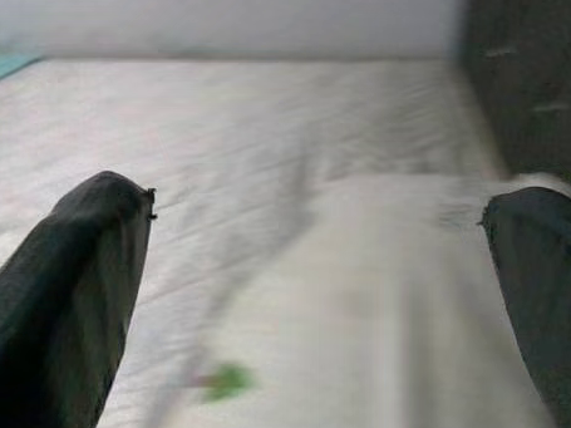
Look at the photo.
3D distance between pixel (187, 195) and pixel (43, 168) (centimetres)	31
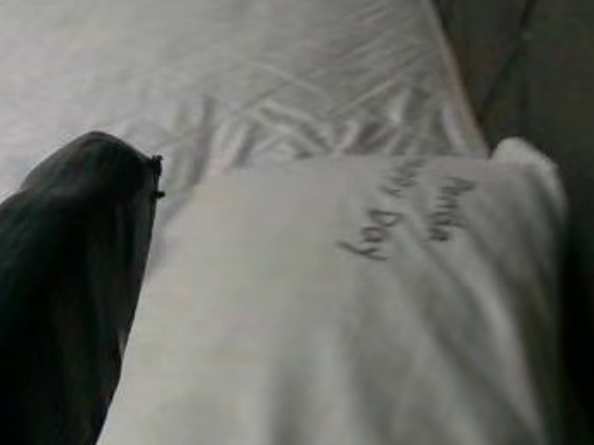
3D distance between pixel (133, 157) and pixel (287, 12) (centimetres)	106
